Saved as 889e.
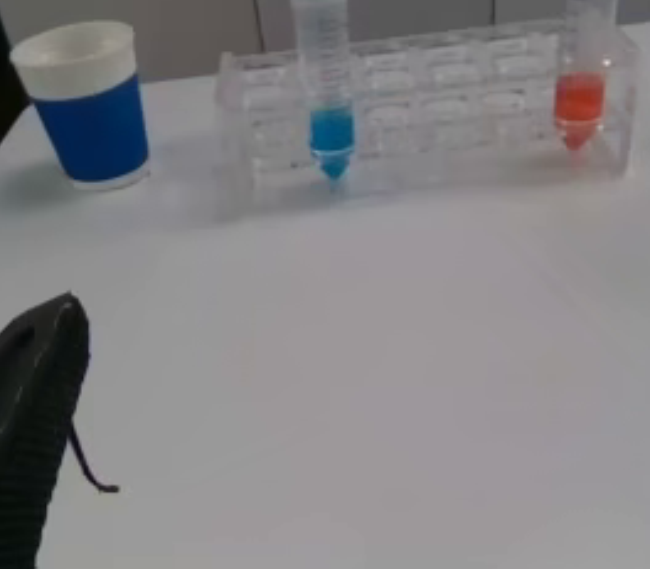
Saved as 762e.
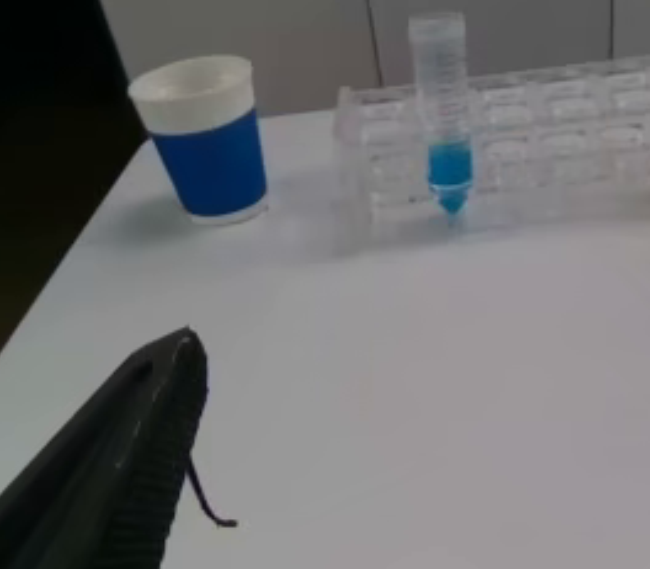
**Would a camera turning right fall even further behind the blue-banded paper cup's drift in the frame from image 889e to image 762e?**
no

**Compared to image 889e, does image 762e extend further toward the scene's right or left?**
left

